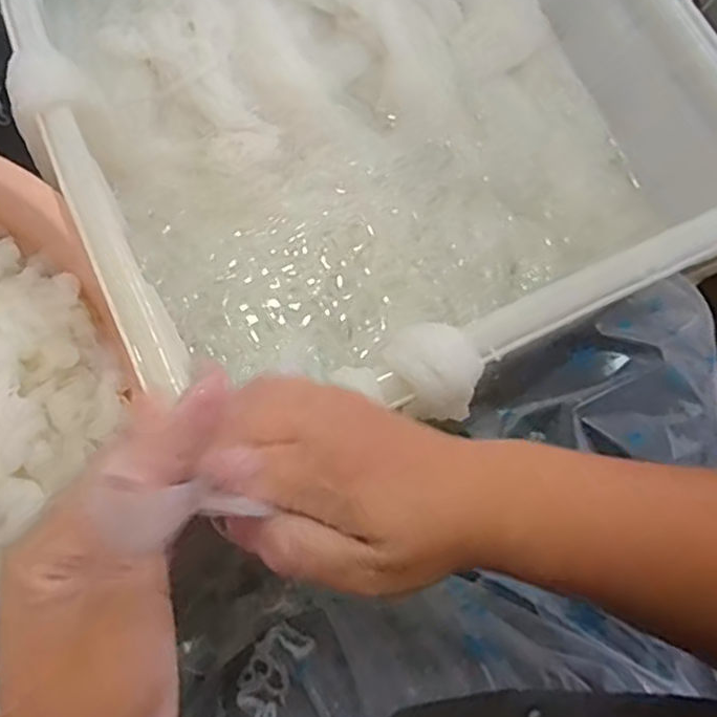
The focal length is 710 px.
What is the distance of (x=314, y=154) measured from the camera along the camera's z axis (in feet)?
1.998

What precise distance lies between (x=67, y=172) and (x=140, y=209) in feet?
0.359

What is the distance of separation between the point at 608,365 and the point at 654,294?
59mm

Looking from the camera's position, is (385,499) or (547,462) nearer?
(385,499)

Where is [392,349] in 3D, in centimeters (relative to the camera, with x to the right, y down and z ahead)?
(2.0, -0.8, 45.4)

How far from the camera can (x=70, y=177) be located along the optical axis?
0.455 metres

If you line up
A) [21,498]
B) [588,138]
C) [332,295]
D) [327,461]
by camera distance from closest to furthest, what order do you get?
[327,461] < [21,498] < [332,295] < [588,138]

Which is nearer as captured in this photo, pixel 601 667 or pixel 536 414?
pixel 601 667

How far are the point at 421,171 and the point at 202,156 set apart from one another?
19.3cm

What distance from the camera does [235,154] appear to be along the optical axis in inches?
22.88

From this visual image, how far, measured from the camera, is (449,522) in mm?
305

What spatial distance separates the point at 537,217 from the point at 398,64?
0.625ft

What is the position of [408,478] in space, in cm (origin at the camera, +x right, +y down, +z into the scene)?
(1.9, 4.6, 30.3)

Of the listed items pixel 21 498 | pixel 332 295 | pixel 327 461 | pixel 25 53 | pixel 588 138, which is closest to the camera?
pixel 327 461

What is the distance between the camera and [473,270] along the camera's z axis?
0.608 m

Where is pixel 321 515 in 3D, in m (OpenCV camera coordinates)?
(-0.016, 0.060, 0.292)

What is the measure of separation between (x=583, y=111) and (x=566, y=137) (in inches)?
1.49

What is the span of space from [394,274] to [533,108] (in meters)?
0.204

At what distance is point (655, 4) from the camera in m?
0.580

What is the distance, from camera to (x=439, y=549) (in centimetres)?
30.3

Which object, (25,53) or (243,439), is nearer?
(243,439)

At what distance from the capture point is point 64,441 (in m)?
0.450

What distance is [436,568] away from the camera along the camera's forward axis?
0.302 metres
